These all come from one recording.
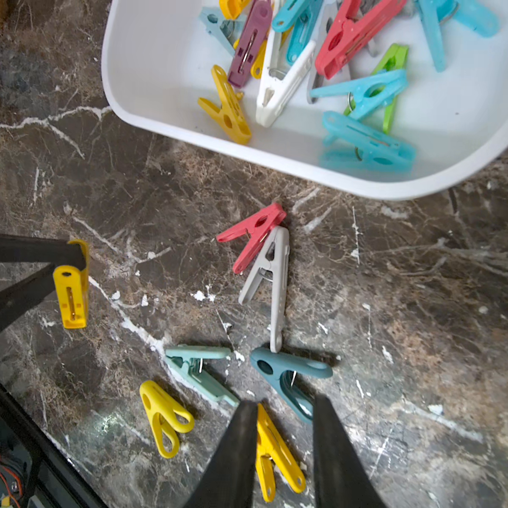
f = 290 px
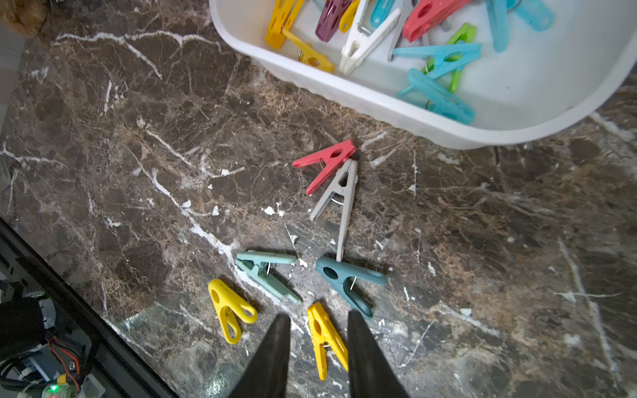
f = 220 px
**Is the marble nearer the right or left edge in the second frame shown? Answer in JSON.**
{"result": "left"}

